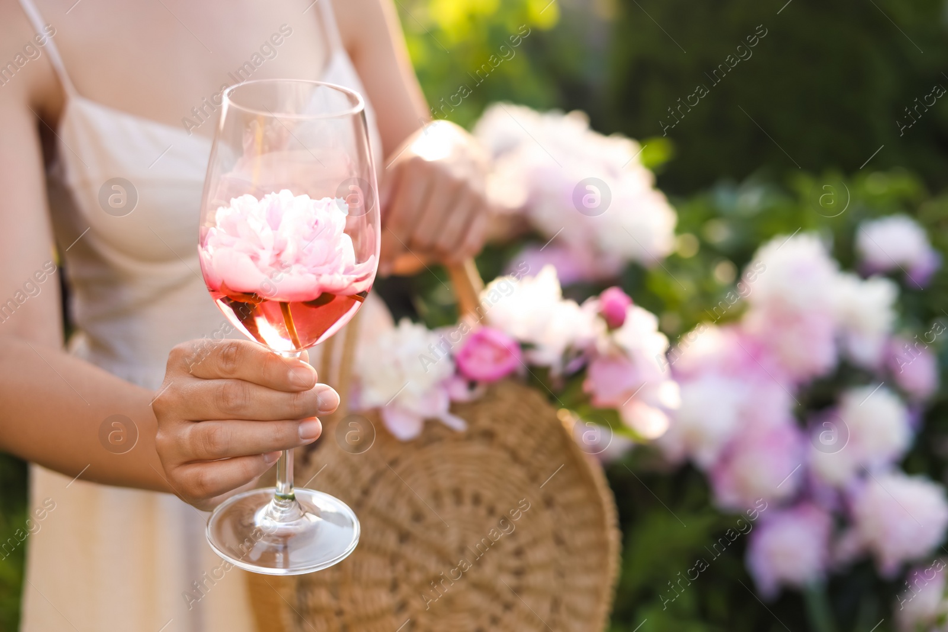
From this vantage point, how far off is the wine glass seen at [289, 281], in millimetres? 527
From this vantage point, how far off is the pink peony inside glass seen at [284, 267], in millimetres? 524
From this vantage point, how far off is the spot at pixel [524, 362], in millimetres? 765
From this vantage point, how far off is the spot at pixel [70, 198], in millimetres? 735
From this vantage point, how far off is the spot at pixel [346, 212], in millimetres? 547
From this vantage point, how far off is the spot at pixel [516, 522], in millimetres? 745
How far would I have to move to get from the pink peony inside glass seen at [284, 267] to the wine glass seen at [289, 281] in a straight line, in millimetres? 7
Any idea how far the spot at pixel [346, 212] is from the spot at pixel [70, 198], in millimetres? 262
